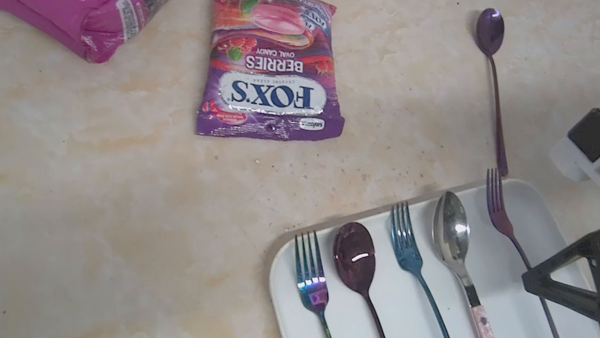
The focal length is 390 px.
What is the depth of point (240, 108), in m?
0.328
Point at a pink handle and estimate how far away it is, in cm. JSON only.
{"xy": [480, 319], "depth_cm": 32.8}
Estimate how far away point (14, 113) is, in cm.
29.9
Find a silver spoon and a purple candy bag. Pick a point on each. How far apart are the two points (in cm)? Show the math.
Silver spoon: at (448, 227), depth ~ 34.1 cm
Purple candy bag: at (271, 97), depth ~ 33.5 cm
Difference across the image ~ 18.7 cm
Depth difference = 34.1 - 33.5 = 0.6 cm
Distance = sqrt(difference across the image**2 + depth difference**2) = sqrt(18.7**2 + 0.6**2) = 18.7 cm
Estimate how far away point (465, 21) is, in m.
0.480
